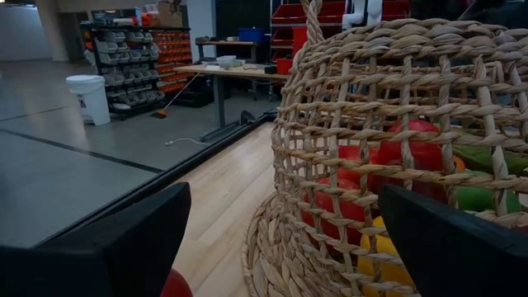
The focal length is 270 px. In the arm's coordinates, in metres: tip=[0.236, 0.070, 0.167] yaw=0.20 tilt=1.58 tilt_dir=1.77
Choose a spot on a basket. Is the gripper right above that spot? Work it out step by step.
Basket: pixel (396, 148)
Going straight down, the gripper lands: below the picture
Offset right in the picture ≈ 0.079 m
Offset up in the picture ≈ 0.074 m
Picture right, in the arm's axes = (cos(yaw), sin(yaw)) = (cos(0.20), sin(0.20)) = (0.980, 0.199)
Picture up, in the arm's axes = (-sin(yaw), cos(yaw)) = (-0.199, 0.980)
Move = offset right × picture right + offset up × picture up = 0.079 × (0.980, 0.199) + 0.074 × (-0.199, 0.980) = (0.063, 0.088) m
Goal = tip + move = (0.236, 0.070) + (0.063, 0.088) = (0.299, 0.158) m
Length of the move = √(0.063² + 0.088²) = 0.108 m
Lined up (within 0.02 m)? 0.108 ≥ 0.02, so no
